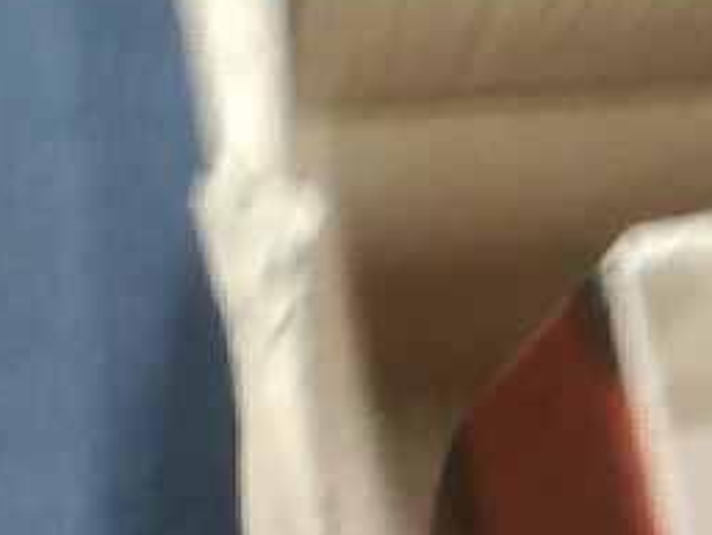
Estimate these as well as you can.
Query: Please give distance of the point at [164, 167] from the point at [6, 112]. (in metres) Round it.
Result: 0.04 m
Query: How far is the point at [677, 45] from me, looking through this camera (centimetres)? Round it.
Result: 34 cm
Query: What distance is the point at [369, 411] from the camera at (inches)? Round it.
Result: 13 in
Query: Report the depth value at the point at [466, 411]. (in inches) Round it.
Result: 13 in
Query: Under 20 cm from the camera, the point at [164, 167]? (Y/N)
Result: N
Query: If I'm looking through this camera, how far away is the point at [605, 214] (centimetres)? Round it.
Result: 36 cm
